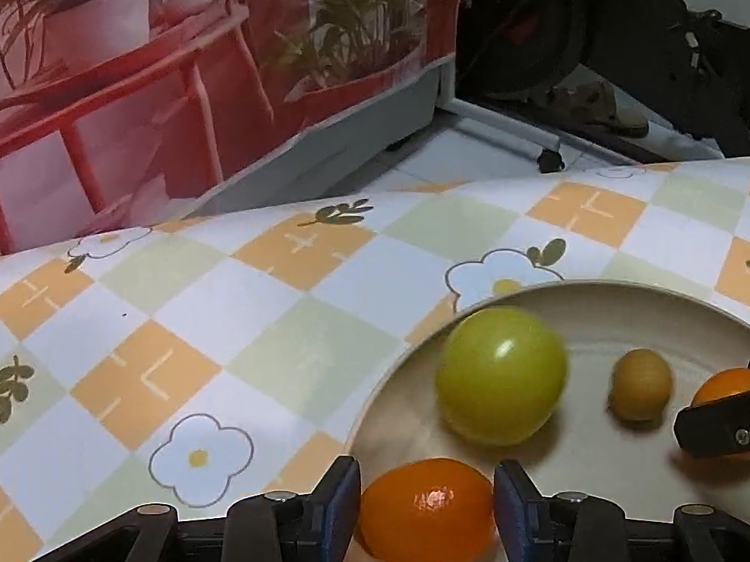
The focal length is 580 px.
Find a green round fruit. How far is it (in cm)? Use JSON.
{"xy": [501, 372], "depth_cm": 18.4}
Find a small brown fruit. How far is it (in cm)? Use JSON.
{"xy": [643, 375], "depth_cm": 20.2}
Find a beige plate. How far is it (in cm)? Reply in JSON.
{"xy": [582, 449], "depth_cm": 20.8}
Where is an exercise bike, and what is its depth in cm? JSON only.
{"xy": [532, 21], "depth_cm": 105.3}
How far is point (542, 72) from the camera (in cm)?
113.5
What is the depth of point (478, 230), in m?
0.300
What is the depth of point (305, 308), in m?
0.263
